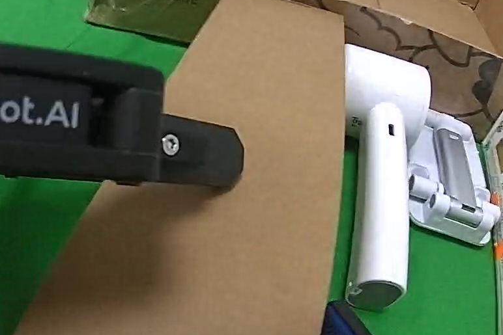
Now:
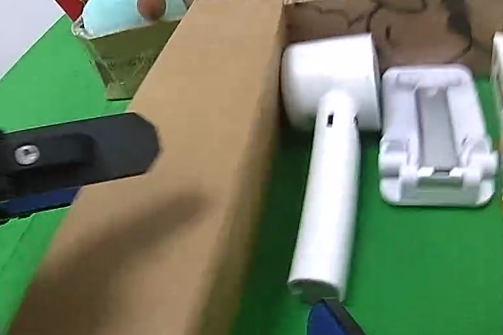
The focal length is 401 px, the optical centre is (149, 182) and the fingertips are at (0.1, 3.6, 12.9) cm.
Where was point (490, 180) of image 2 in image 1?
[491, 227]
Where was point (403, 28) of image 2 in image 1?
[438, 72]
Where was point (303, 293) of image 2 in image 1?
[361, 293]
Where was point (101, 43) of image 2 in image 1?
out of view
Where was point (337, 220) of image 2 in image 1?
[404, 230]
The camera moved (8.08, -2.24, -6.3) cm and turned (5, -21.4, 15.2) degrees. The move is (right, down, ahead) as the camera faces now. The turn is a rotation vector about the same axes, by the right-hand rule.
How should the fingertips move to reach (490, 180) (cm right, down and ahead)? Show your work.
Match in image 1: (491, 227)
Lens distortion: too large to triangulate
Estimated depth ≈ 14.9 cm
Right of the camera ≈ 17.4 cm
Down from the camera ≈ -0.1 cm
From the fingertips = (right, down, depth) − fingertips = (17.4, -0.1, 14.9) − (0.1, 3.6, 12.9) = (17.3, -3.7, 2.0) cm
Would the fingertips close on that exact spot? no
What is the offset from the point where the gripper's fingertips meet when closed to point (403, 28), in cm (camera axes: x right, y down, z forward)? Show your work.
Match in image 1: (438, 72)
Lens distortion: too large to triangulate
Estimated depth ≈ 20.4 cm
Right of the camera ≈ 16.3 cm
Down from the camera ≈ -9.9 cm
From the fingertips = (right, down, depth) − fingertips = (16.3, -9.9, 20.4) − (0.1, 3.6, 12.9) = (16.2, -13.5, 7.5) cm
Would the fingertips close on that exact spot? no
